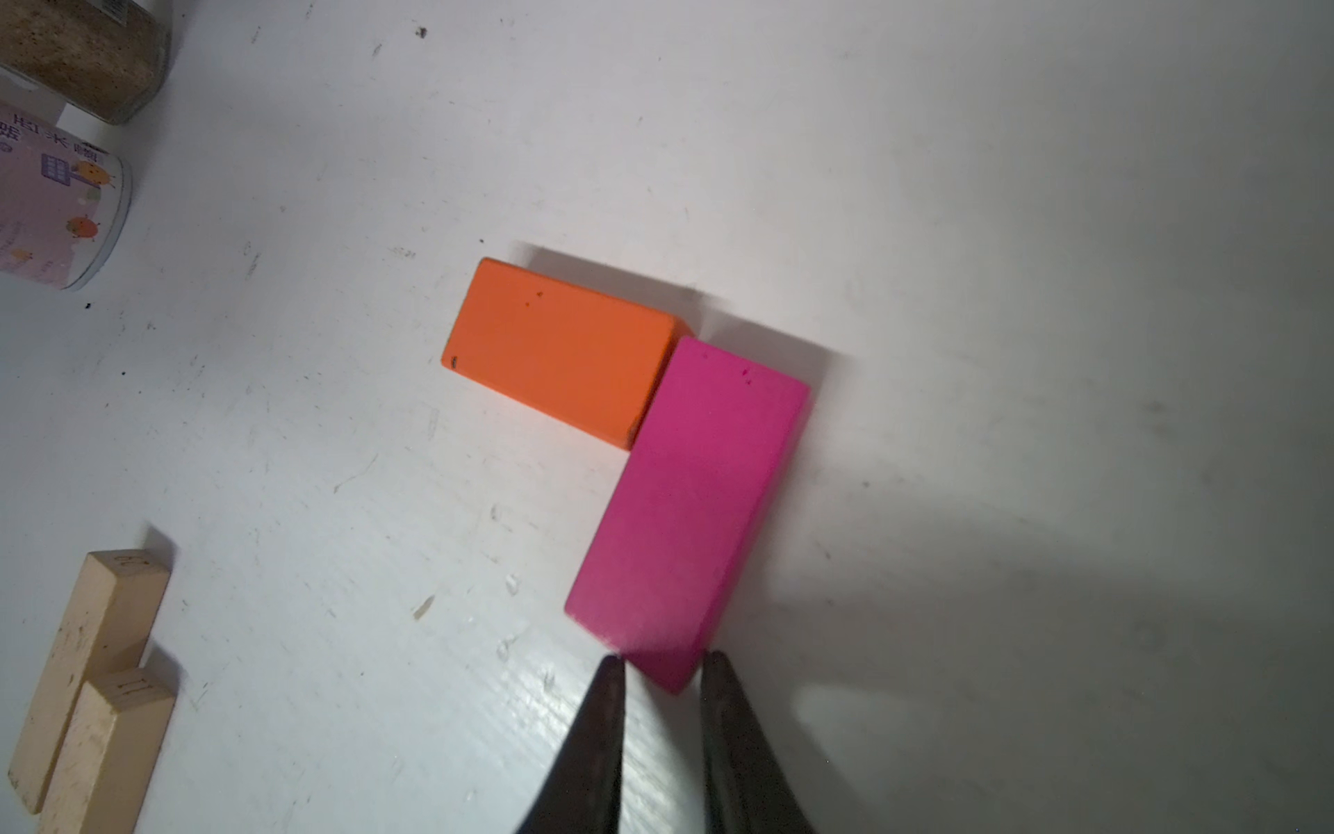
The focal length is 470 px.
### How wide is the orange block near [559, 346] where the fingers would close on it? Measure in inches. Round it. Reply in plain English.
I'd put it at 1 inch.

### If I drew a straight line from the orange block near [559, 346] to the magenta block near [685, 513], how long would it be? Measure in inches. Round it. Reply in plain English.
About 2 inches, straight-line.

